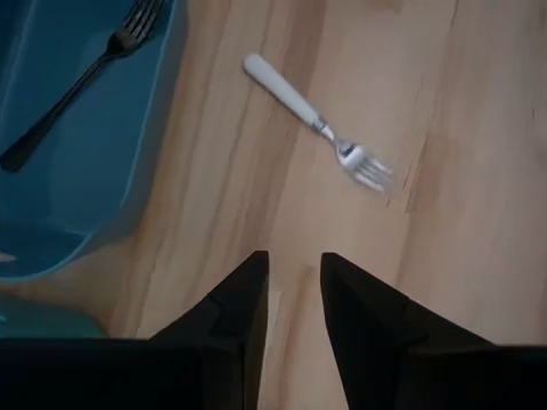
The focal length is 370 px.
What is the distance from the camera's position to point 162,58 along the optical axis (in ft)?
0.834

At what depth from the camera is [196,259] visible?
0.318 metres

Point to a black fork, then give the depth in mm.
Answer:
(43, 124), 323 mm

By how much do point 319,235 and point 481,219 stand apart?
0.466 feet

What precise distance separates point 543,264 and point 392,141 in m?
0.168

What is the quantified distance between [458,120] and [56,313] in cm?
37.8

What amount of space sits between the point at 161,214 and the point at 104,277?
7.3 centimetres

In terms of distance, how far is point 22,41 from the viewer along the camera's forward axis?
0.326 m

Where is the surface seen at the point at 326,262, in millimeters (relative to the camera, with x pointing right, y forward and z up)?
(15, 103, -16)

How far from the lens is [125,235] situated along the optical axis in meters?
0.301

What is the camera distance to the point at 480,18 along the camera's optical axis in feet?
1.106

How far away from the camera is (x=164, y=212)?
12.64 inches

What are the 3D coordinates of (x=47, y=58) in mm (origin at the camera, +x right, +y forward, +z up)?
(-204, 327, 132)

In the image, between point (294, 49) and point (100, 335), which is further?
point (294, 49)

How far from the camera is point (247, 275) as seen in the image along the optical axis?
0.285 feet

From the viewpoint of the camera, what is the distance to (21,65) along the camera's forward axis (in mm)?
326

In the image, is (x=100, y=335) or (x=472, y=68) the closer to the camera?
(x=100, y=335)
